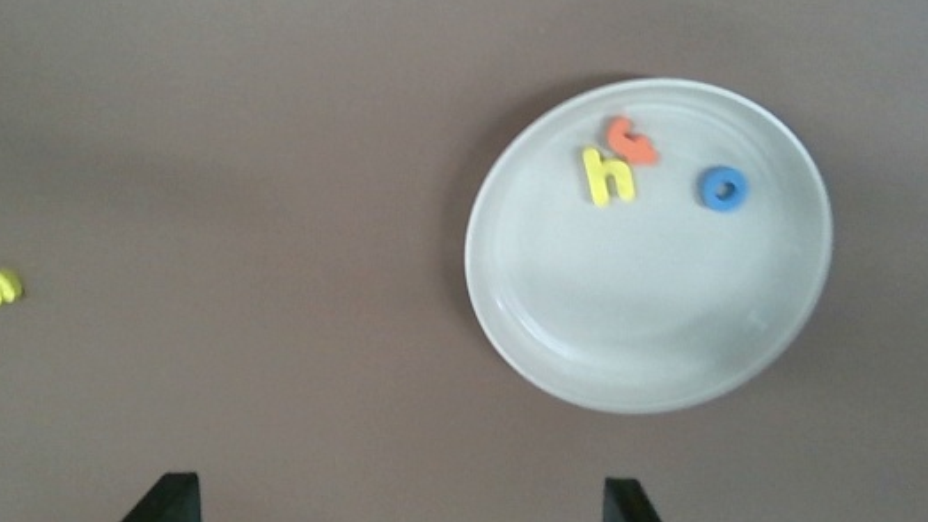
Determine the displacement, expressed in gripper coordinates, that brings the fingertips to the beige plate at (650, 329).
133 millimetres right; 22 millimetres down; 251 millimetres forward
